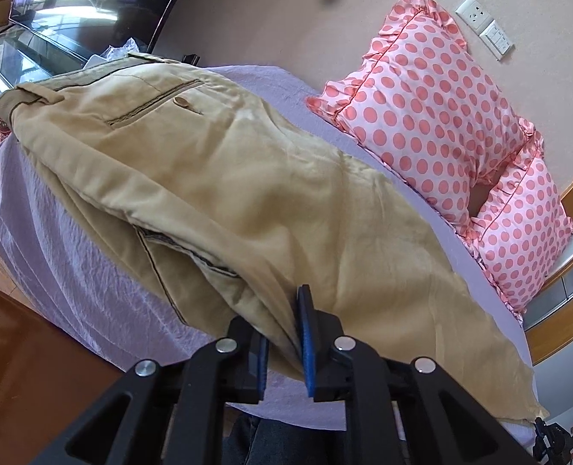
Query: Depth of the lilac bed @ (83, 284) from the viewer? Round it.
Result: 14 cm from the camera.
Query: Which is closer to where the photo was taken from, the spot at (227, 176) or the spot at (450, 127)?
Result: The spot at (227, 176) is closer.
Query: Could you estimate how far the spot at (416, 267) is from the camera? Round it.
Result: 25 cm, roughly.
Query: distance from camera to the spot at (498, 320)? Round it.
Result: It's 41 cm away.
Query: Tell me whether the spot at (215, 82) is closer to the camera than the spot at (205, 395).
Result: No.
Query: Determine the distance from the lilac bed @ (83, 284) to the spot at (272, 442). Round it.
Result: It comes to 39 cm.
